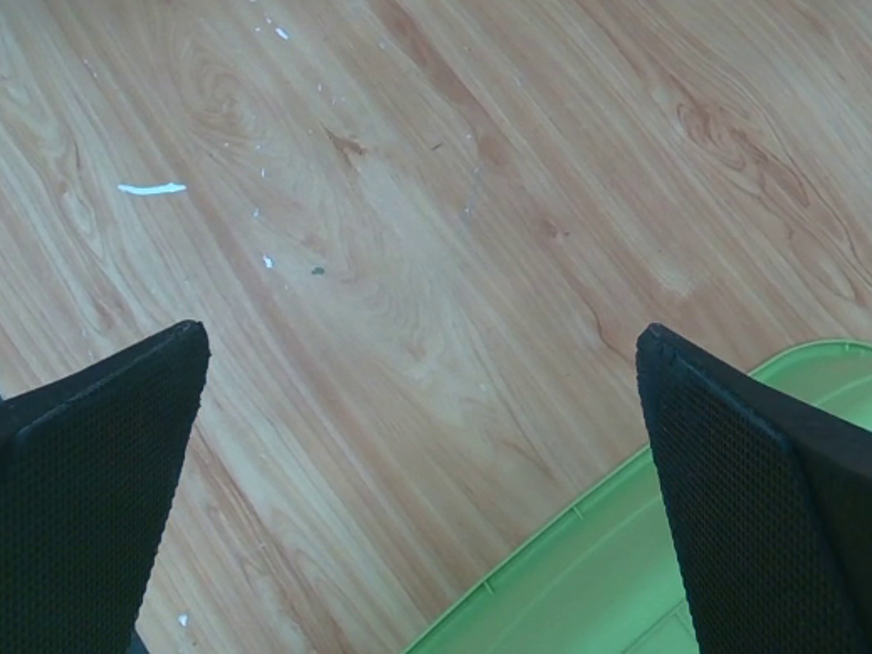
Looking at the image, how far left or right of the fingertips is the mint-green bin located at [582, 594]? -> right 5.5 centimetres
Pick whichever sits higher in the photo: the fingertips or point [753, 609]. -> the fingertips
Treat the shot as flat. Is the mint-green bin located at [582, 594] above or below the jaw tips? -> below
